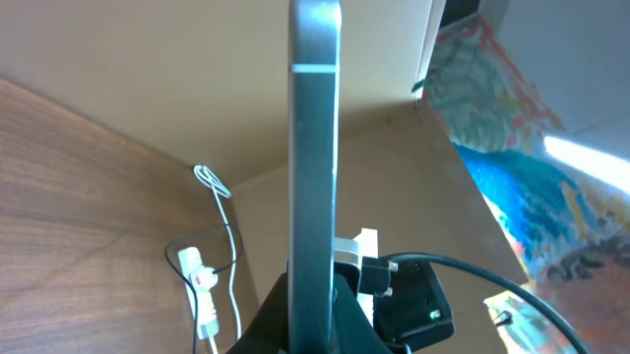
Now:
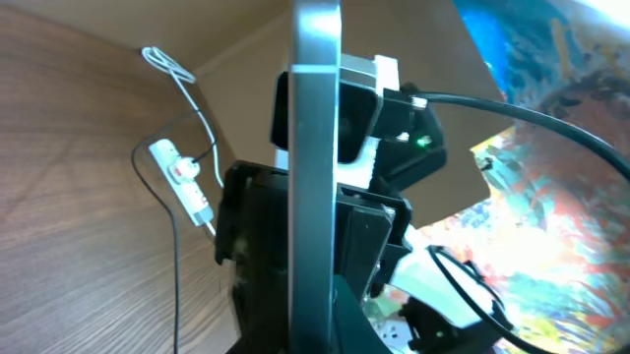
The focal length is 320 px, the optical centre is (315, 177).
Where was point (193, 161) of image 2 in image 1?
[213, 272]
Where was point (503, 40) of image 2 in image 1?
[516, 194]
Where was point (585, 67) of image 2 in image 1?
[601, 230]
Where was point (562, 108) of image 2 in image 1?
[584, 268]
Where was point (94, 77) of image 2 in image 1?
[152, 186]
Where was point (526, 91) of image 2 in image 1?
[544, 246]
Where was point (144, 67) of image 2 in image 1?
[191, 180]
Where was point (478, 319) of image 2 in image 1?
out of view
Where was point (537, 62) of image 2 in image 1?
[552, 218]
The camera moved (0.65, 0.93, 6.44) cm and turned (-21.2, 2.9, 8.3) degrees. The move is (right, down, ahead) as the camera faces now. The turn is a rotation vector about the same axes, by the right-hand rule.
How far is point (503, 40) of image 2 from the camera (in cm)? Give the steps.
In image 1: (516, 194)
Lens distortion: small
With the camera's turn undone = (516, 194) rotated by (21.2, -2.9, -8.3) degrees = (498, 44)
Disparity in x = 498 − 503 = -5 px, too small to triangulate
Depth by eye ≈ 210.1 cm
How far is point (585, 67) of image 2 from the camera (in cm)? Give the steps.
In image 1: (601, 230)
Lens distortion: small
With the camera's turn undone = (601, 230) rotated by (21.2, -2.9, -8.3) degrees = (577, 70)
Disparity in x = 577 − 585 = -8 px, too small to triangulate
Depth by eye ≈ 206.8 cm
